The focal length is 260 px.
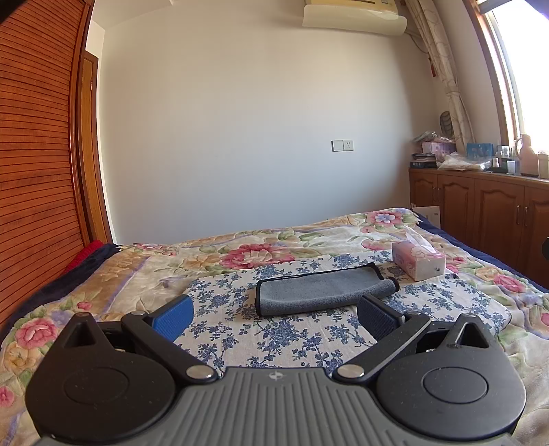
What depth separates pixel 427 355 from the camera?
62mm

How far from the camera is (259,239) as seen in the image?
108.6 centimetres

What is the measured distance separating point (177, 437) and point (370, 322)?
0.107 m

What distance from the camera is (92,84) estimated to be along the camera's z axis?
1.393 metres

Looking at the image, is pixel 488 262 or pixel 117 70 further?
pixel 117 70

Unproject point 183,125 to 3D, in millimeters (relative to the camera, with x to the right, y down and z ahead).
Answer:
(-713, -846, 1696)

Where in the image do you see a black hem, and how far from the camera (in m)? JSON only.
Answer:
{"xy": [258, 298], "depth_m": 0.538}

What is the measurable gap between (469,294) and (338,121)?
5.549 ft

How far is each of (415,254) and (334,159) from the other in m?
1.452

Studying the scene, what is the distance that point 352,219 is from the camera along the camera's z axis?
1.173 metres

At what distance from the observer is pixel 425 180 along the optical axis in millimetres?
1694

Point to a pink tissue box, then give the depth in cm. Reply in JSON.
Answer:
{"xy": [416, 262], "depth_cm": 52.7}

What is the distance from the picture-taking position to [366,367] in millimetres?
62

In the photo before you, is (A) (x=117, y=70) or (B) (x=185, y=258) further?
(A) (x=117, y=70)

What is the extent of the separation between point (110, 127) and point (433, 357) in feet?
7.588

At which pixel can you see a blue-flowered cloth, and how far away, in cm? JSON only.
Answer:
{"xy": [240, 329], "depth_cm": 45.1}

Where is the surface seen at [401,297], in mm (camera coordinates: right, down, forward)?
(260, 125, 484)

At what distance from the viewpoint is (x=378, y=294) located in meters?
0.486

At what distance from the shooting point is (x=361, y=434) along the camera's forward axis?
0.038 metres

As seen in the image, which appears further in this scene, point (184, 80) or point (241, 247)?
point (184, 80)

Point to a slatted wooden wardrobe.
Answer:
[34,154]

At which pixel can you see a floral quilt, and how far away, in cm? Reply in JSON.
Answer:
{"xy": [102, 292], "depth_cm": 62.3}
